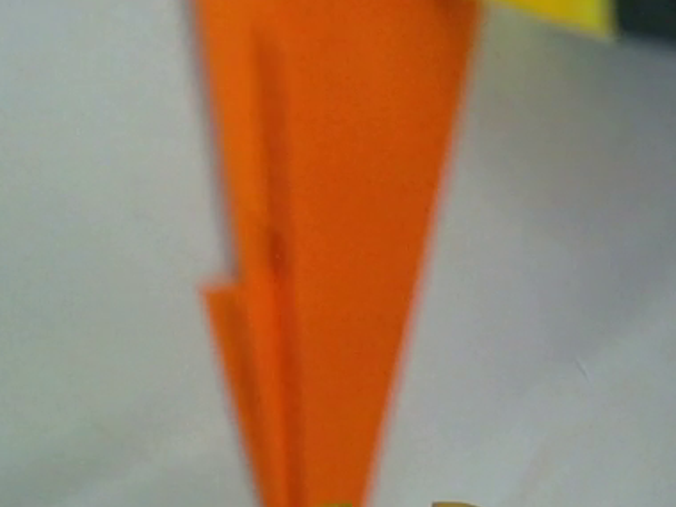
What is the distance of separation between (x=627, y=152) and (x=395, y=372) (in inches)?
3.32

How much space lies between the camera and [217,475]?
130 mm

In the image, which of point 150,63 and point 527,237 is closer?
point 150,63

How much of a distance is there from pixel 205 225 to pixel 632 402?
12.9 centimetres

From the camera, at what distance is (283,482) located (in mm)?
135

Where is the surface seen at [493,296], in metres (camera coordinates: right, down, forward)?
(0.036, 0.010, 0.158)

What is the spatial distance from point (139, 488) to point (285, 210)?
0.056 meters

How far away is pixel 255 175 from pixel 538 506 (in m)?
0.112

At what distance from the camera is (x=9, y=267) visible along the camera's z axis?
0.110 meters

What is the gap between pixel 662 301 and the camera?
7.38 inches

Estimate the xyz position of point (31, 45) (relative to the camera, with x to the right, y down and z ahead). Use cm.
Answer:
(-4.6, -3.1, 10.9)

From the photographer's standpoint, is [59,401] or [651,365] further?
[651,365]

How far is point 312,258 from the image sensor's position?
0.134 m

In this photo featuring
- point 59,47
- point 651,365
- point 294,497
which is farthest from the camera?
point 651,365

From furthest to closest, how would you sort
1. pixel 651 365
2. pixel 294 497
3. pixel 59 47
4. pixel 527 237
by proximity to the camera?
pixel 651 365
pixel 527 237
pixel 294 497
pixel 59 47

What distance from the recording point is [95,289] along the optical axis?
11.7cm

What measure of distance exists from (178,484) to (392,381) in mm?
47

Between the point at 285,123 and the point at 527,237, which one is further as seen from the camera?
the point at 527,237

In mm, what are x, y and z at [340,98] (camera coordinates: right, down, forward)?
(1, -29, 133)

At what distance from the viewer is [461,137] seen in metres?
0.149

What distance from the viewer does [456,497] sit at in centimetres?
15.9

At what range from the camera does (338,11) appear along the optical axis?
13.1 centimetres

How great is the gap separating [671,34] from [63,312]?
106mm
